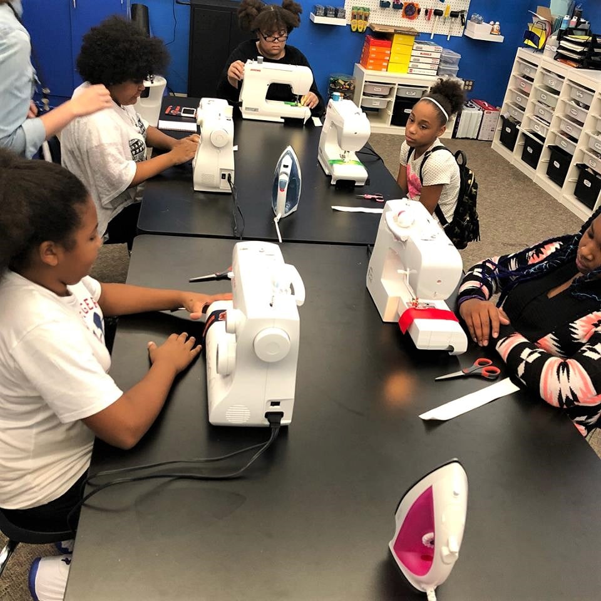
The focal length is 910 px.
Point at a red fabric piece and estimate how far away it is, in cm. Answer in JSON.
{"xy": [424, 315], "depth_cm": 208.1}
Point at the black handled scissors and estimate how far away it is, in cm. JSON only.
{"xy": [476, 370], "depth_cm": 204.6}
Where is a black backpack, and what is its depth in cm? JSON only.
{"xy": [464, 202], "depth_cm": 306.1}
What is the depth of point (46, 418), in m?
1.74
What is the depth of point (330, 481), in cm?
173.4
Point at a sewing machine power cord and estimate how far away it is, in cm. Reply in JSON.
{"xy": [179, 475], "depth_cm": 169.6}
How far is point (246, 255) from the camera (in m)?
1.84
